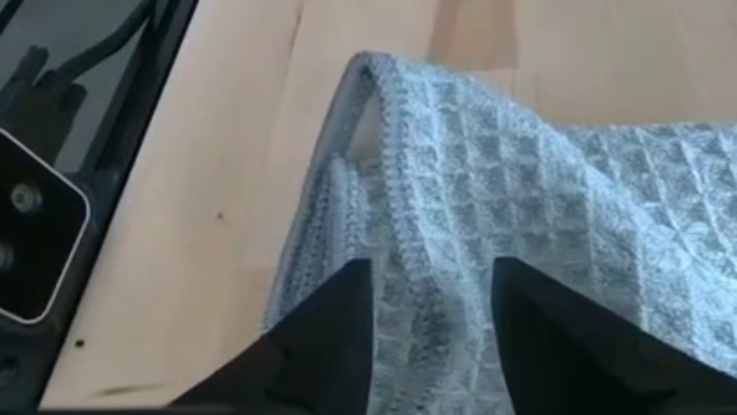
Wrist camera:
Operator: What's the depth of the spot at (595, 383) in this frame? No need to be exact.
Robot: The depth is 3 inches.
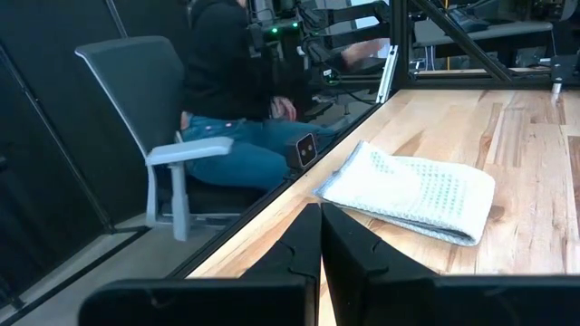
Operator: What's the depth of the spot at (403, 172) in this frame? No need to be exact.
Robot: The depth is 14 inches.
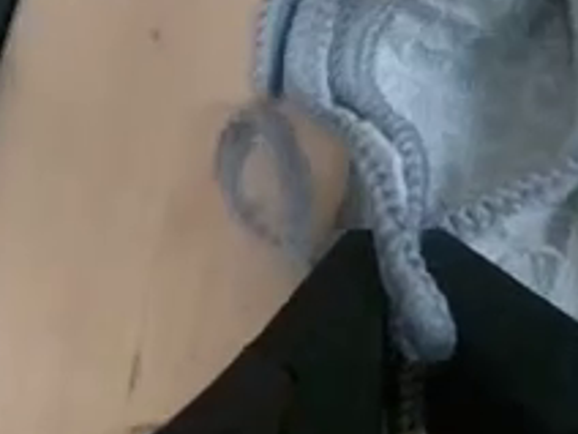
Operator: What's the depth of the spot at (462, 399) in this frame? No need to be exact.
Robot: The depth is 3 inches.
